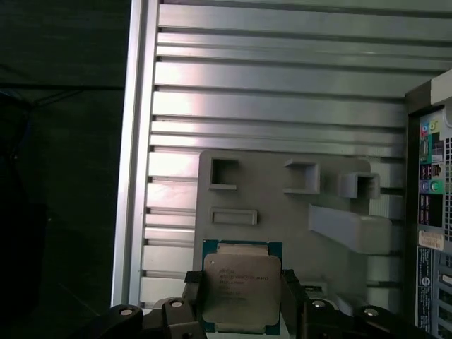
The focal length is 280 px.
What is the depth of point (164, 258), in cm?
35.6
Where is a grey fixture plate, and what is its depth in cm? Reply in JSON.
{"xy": [282, 212], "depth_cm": 35.1}
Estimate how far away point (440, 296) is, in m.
0.324
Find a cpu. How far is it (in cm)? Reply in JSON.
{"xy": [241, 283], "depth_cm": 15.2}
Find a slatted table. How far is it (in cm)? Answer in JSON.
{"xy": [268, 106], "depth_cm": 36.6}
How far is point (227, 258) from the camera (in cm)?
15.4
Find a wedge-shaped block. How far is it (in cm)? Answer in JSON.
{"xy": [349, 229], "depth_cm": 22.3}
